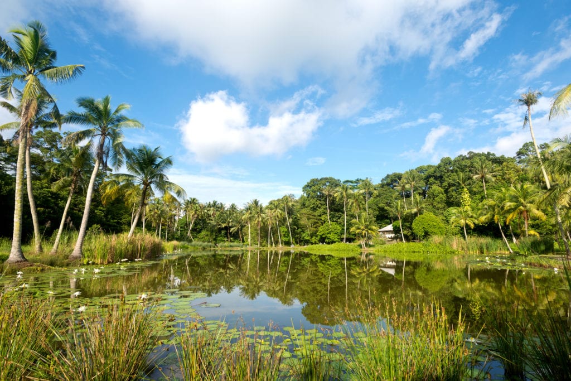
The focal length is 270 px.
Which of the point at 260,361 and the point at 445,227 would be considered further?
the point at 445,227

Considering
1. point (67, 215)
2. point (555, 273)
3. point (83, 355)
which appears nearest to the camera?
point (83, 355)

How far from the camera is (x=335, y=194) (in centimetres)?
4819

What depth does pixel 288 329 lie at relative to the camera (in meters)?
5.71

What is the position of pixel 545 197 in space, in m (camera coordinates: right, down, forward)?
(13.15, 0.37, 13.52)

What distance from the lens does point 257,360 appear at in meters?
2.37

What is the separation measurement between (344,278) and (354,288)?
284 cm

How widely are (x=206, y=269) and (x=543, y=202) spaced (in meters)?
19.7

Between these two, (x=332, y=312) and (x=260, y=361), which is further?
(x=332, y=312)

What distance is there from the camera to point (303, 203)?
5969 centimetres

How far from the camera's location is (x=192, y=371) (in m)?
2.38

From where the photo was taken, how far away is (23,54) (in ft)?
42.0

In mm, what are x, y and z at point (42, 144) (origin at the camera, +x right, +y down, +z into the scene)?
(-27910, -5319, 30688)

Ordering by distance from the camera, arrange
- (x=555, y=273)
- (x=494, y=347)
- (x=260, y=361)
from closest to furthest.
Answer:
(x=260, y=361) → (x=494, y=347) → (x=555, y=273)

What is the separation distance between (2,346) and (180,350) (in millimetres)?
2356

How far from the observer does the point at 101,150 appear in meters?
16.8

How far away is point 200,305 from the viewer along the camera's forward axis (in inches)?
300

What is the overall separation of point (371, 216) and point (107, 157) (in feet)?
142

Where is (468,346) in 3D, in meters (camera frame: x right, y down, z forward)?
(3.18, 2.71, 4.64)

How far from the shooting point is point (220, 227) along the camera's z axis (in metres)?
60.2

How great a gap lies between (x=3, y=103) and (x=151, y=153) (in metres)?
8.53

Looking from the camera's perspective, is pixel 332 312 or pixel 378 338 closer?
pixel 378 338

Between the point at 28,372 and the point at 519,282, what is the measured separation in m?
15.0
